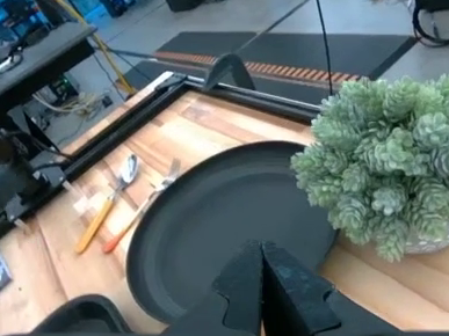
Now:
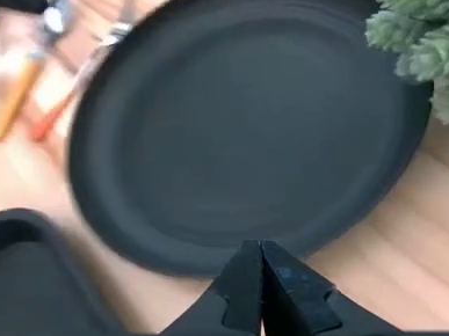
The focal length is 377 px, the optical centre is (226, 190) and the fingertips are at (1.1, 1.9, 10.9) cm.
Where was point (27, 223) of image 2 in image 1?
[96, 303]
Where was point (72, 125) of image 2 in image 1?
[131, 242]
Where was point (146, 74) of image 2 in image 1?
[182, 208]
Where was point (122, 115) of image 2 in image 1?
[164, 234]
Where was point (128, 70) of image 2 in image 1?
[170, 205]
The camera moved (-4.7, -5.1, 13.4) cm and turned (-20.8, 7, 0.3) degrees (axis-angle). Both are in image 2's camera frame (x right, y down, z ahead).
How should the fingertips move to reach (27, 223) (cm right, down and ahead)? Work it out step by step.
In image 1: (96, 303)
Lens distortion: small
With the camera's turn undone = (96, 303) rotated by (20.8, -7, -0.3) degrees = (49, 166)
Disparity in y = 166 - 223 = -57 px
Pixels from centre = 166 - 190 = -24 px
Depth = (focal length · move down - pixels from centre · move ahead) / disparity = (377 · (-5.1) - (-24) · 13.4) / (-57) = (-1922.7 - (-321.6)) / (-57) = -1601.1 / (-57) = 28.1 cm
Right of the camera ≈ -15.0 cm
Down from the camera ≈ 2.4 cm
From the fingertips = (right, down, depth) - fingertips = (-15.0, 2.4, 28.1) - (1.1, 1.9, 10.9) = (-16.1, 0.5, 17.2) cm
Would closing now pinch that exact spot? no
